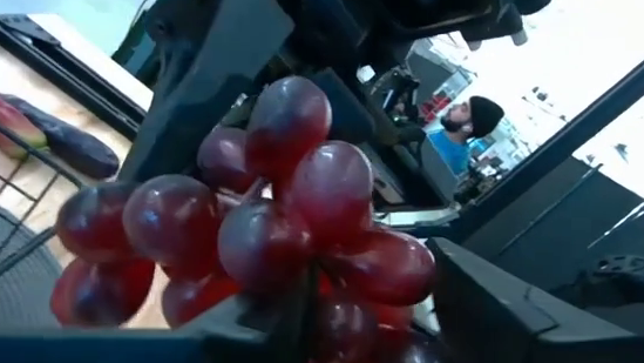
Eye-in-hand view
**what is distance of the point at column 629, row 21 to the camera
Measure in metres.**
Roughly 2.710 metres

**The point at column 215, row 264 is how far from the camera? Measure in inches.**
Roughly 3.8 inches

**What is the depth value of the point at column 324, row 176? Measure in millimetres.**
Roughly 90 millimetres

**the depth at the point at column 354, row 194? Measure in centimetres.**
Roughly 8.9 centimetres

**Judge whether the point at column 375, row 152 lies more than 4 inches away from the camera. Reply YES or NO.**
YES

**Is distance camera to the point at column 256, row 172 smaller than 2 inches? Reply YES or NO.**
NO

